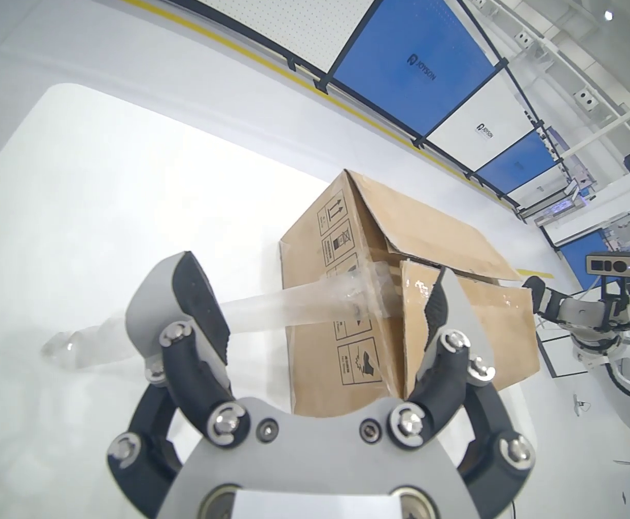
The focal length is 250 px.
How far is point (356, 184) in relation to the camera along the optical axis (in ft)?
0.826

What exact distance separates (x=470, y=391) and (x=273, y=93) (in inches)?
81.84

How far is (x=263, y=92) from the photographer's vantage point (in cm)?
165.2

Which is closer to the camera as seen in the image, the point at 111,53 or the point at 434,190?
the point at 111,53

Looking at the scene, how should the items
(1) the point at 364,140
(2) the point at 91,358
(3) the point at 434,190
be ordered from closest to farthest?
(2) the point at 91,358, (1) the point at 364,140, (3) the point at 434,190

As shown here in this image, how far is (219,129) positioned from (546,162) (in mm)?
4418

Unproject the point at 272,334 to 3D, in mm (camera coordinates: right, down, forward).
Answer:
(-53, 95, 309)

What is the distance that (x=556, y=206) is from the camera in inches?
163.15

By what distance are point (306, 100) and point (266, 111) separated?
1.690 feet

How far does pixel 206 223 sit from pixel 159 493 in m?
0.309

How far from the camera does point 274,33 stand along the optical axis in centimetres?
172.6

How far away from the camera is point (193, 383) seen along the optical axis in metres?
0.071

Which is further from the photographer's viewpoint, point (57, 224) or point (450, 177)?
point (450, 177)

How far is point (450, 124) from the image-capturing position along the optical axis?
2673 mm

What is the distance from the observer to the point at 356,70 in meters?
2.051

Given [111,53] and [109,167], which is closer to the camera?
[109,167]

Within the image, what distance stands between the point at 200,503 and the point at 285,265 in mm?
296

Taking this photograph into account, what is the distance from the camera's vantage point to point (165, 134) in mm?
350

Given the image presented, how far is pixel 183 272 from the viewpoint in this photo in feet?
0.323

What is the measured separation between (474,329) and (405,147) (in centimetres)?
303.9

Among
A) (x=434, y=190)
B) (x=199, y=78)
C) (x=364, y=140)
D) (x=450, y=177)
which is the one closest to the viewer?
(x=199, y=78)

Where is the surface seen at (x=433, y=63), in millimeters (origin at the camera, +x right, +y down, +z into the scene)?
(1047, -1735, 2054)

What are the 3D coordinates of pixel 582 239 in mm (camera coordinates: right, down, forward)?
(4818, -363, 4013)
